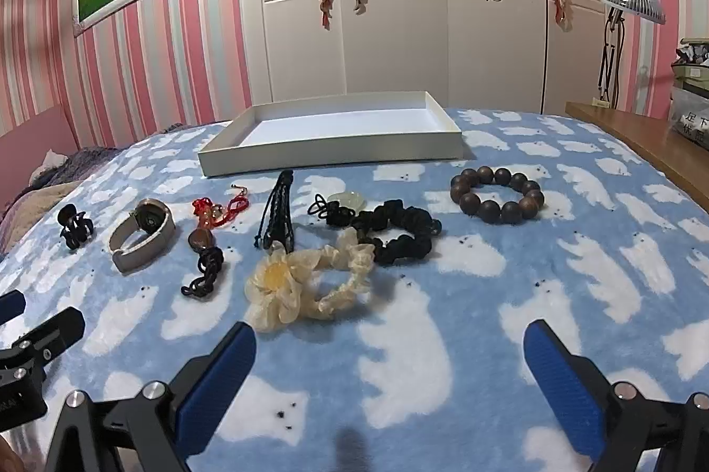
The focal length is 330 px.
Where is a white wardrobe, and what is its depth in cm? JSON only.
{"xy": [403, 13], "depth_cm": 101.8}
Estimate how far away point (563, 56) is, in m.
1.048
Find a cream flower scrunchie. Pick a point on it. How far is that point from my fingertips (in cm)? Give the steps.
Where the fingertips would meet: pixel (390, 318), depth ~ 12.9 cm
Cream flower scrunchie: pixel (302, 278), depth ~ 18.9 cm
Forward = object depth - fingertip depth = 18.9 - 12.9 = 6.0 cm
Right of the fingertips ~ -5.2 cm
Down from the fingertips ~ -0.7 cm
Straight-line distance = sqrt(forward**2 + right**2 + down**2) = sqrt(6.0**2 + (-5.2)**2 + (-0.7)**2) = 8.0 cm
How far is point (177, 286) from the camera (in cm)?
21.1
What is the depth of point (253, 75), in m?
1.149
